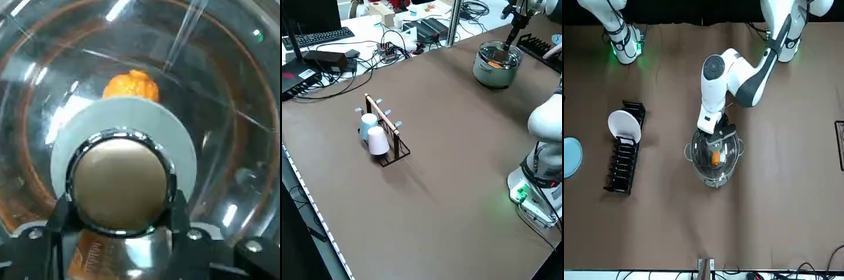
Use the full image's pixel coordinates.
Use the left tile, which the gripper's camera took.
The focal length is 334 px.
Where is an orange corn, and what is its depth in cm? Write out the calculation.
Position in the image: (130, 86)
Endpoints: (108, 82), (157, 85)
Size in pixels = sqrt((157 - 108)**2 + (85 - 82)**2) = 49 px
Real size ~ 3.4 cm
Depth = focal length * real size / size in pixels = 334 * 3.4 / 49 = 23.2 cm
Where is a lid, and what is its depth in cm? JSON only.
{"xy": [236, 61], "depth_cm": 20.6}
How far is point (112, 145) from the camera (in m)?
0.133
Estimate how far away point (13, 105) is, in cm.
21.4
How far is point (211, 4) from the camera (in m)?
0.196
